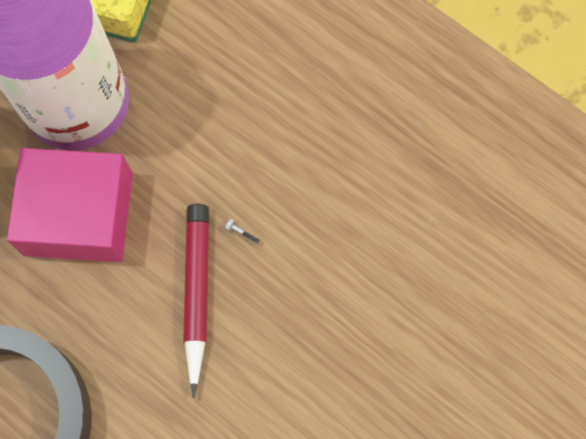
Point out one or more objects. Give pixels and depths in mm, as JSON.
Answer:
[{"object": "block", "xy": [70, 205], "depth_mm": 619}]

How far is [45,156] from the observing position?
62.7cm

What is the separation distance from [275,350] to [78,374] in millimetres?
110

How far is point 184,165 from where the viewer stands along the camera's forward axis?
661 mm

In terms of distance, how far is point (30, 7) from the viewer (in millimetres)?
526

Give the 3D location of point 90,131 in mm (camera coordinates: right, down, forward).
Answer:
(-116, -51, 644)

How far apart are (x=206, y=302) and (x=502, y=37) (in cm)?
113.5

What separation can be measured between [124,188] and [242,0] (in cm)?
14.3

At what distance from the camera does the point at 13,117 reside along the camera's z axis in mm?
673

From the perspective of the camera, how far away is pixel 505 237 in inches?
25.35

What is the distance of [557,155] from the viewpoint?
656 mm

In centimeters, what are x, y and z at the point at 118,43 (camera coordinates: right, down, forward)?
(-10.6, -10.7, 68.4)

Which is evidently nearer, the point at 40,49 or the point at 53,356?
the point at 40,49

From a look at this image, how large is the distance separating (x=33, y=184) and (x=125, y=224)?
5.8 centimetres

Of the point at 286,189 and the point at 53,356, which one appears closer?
the point at 53,356

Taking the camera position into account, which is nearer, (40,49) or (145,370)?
(40,49)

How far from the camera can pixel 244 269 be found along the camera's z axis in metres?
0.643

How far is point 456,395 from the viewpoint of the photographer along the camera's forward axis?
62.0cm
